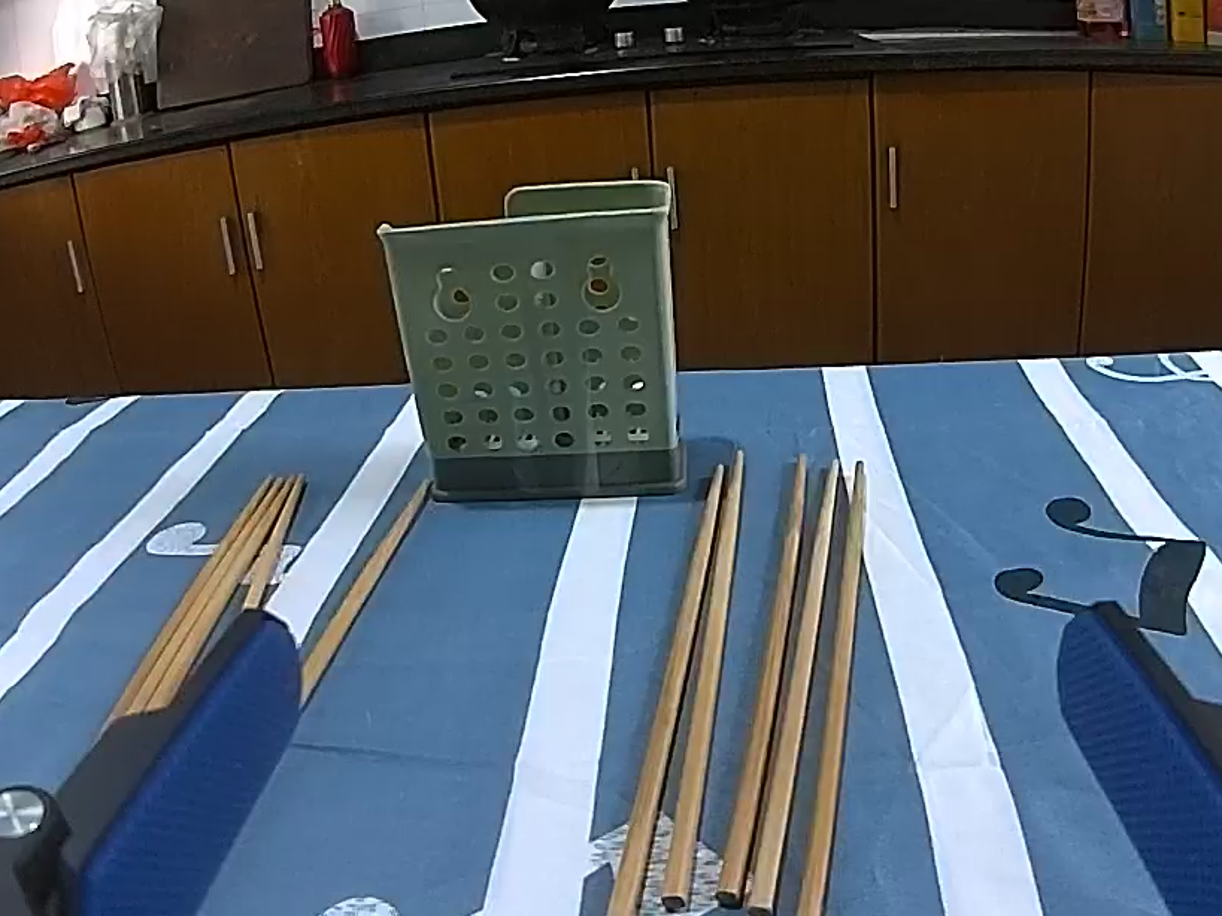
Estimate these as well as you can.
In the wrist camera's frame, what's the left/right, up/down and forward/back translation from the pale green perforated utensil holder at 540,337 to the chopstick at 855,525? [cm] 14.1 cm right / 8.4 cm down / 1.8 cm back.
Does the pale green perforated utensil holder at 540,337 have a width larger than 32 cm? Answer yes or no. No.
